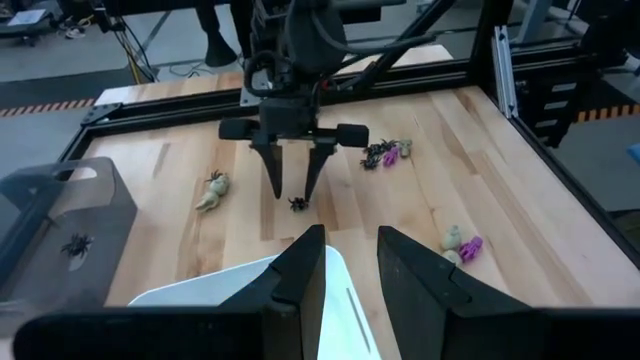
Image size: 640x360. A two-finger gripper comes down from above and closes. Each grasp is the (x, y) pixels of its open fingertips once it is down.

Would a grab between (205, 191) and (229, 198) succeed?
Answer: Yes

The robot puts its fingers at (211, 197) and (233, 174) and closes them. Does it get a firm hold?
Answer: No

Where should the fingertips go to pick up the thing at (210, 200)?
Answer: [[197, 215], [233, 176]]

